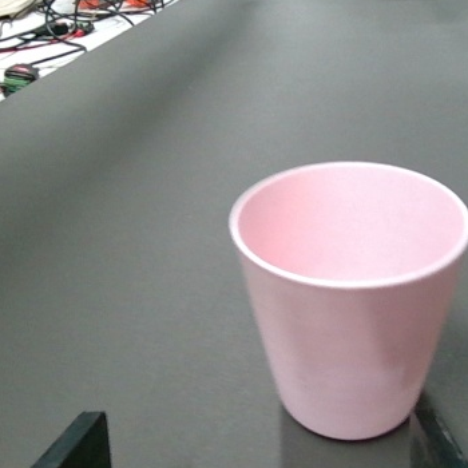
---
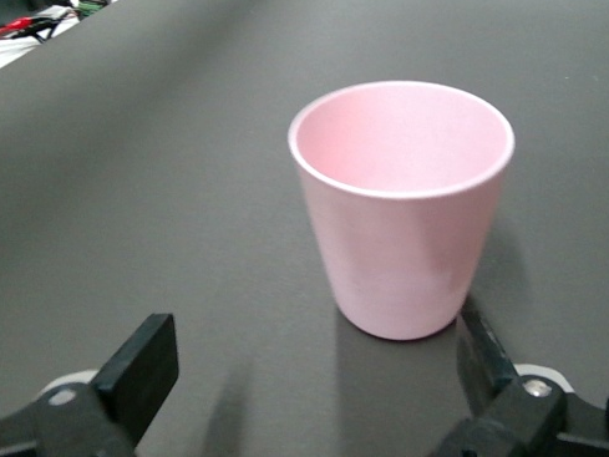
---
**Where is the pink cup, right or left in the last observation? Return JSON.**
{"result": "right"}

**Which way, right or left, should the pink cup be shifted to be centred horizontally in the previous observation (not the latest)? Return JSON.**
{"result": "left"}

